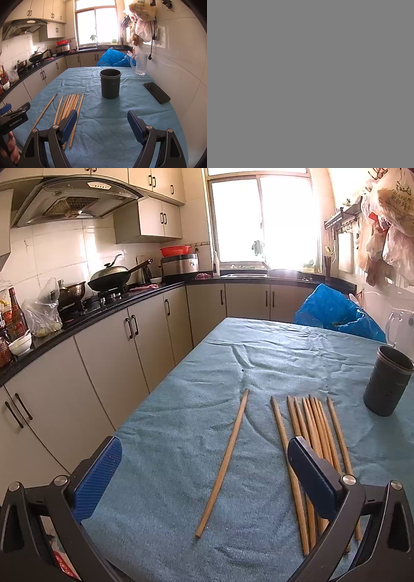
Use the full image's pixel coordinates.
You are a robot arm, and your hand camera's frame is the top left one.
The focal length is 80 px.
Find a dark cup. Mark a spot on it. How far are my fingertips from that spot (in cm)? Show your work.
Where the fingertips would meet: pixel (102, 111), depth ≈ 12.9 cm
Dark cup: pixel (110, 83), depth ≈ 27.9 cm
Ahead = object depth − fingertip depth = 27.9 − 12.9 = 15.0 cm
Right of the fingertips ≈ 2.9 cm
Down from the fingertips ≈ -5.7 cm
Distance = √(ahead² + right² + down²) = √(15.0² + 2.9² + (-5.7)²) = 16.3 cm
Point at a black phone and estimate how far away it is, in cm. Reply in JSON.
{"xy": [156, 92], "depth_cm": 31.7}
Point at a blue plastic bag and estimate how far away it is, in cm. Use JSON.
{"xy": [113, 58], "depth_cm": 86.5}
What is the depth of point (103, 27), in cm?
162.6
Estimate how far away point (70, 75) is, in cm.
56.0
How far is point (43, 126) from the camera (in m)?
0.201
